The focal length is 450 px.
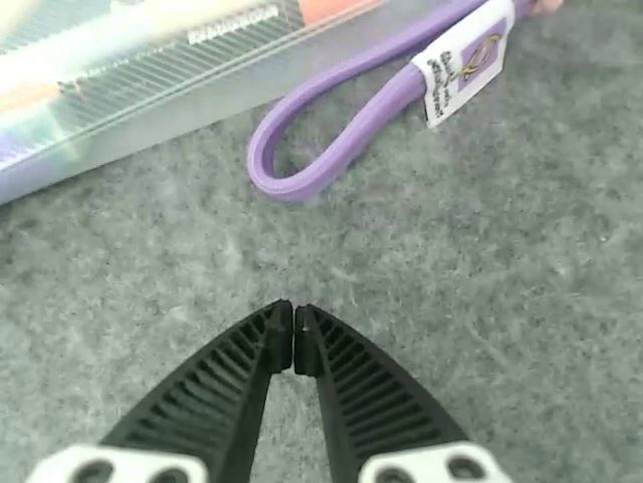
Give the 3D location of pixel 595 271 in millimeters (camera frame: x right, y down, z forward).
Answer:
(78, 9, 135)

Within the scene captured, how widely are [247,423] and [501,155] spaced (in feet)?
0.344

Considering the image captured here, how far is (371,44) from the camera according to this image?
14.3 centimetres

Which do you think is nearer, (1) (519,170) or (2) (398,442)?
(2) (398,442)

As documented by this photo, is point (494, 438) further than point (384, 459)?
Yes

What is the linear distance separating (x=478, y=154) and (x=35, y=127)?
0.443ft

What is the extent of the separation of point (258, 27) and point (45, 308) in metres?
0.109

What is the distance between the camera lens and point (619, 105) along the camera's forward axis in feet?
0.458

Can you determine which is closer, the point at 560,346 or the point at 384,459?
the point at 384,459

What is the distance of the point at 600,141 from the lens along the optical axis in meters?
0.139

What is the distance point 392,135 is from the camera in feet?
0.463

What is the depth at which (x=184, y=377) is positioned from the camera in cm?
9.7

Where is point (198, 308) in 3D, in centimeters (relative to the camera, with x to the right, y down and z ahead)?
(-4.0, 2.0, 13.7)

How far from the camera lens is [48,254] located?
0.140 metres

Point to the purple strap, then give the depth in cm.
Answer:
(262, 166), 13.5 cm

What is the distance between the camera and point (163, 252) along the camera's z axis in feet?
0.457

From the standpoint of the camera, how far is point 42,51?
0.142 meters

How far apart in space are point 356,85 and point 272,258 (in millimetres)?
60
